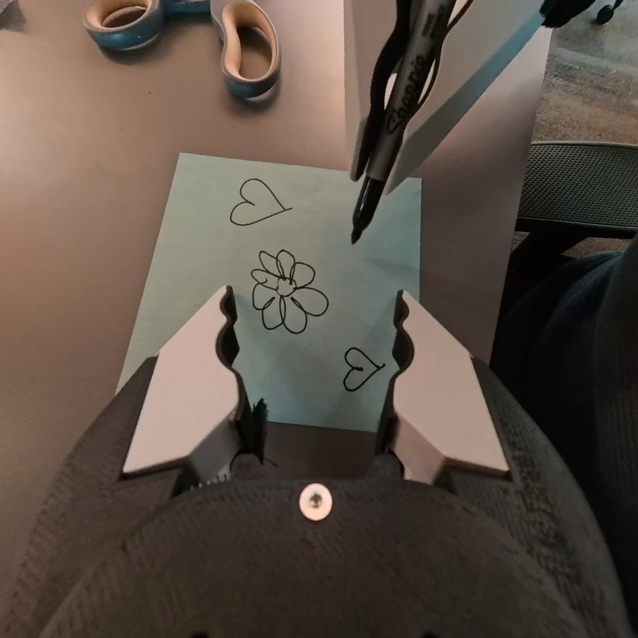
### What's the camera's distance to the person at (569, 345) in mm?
196

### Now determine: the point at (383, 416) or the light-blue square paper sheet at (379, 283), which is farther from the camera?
light-blue square paper sheet at (379, 283)

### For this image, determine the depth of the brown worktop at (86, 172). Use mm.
166

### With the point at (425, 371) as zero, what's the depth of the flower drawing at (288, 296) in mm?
67

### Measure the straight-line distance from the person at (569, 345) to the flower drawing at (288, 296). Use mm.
208

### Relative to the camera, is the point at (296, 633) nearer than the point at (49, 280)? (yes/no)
Yes

